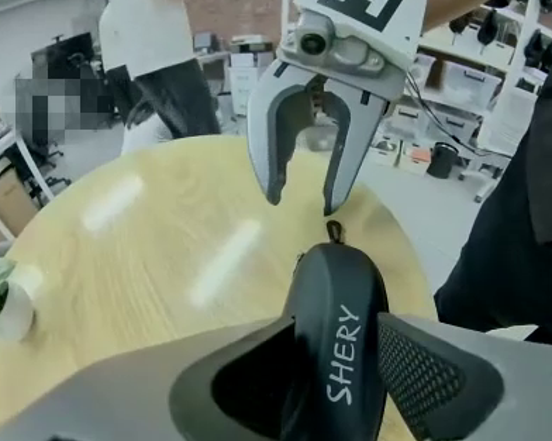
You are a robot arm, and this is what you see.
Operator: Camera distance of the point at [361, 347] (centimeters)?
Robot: 10.9 centimetres
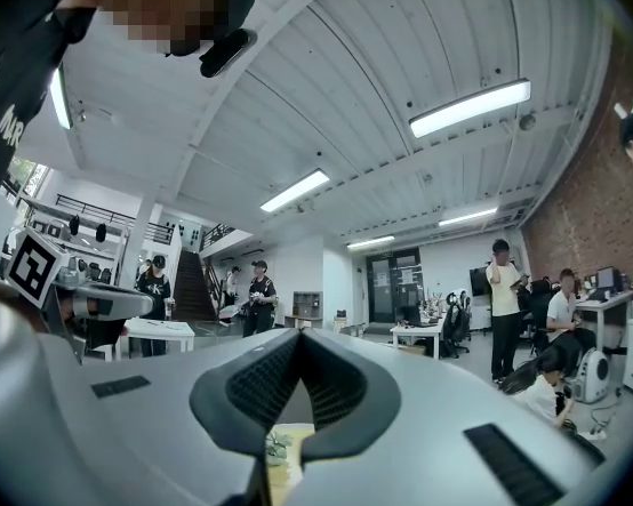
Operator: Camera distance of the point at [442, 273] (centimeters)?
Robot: 436.7 centimetres
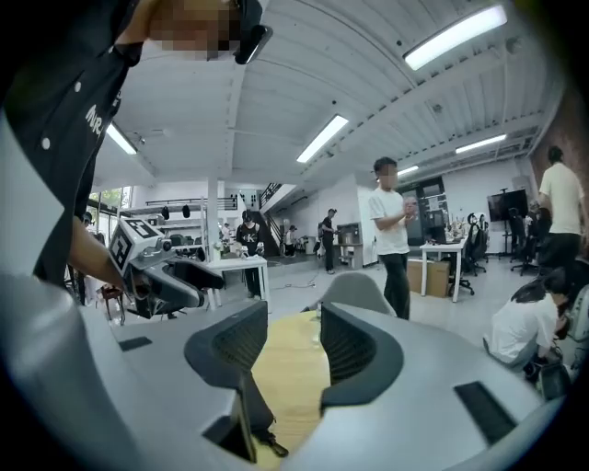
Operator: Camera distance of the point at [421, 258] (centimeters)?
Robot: 181.2 centimetres
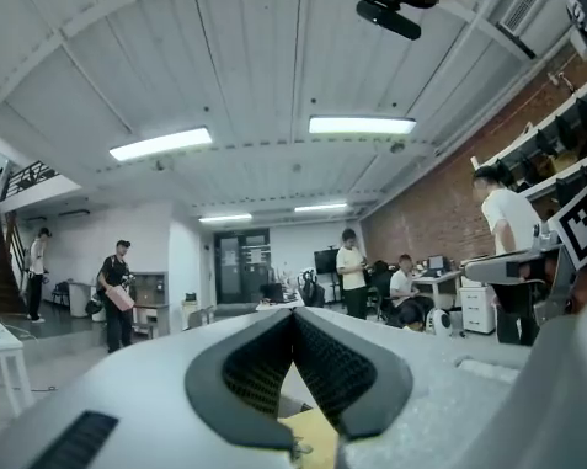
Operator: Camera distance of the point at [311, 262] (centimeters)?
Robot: 568.0 centimetres
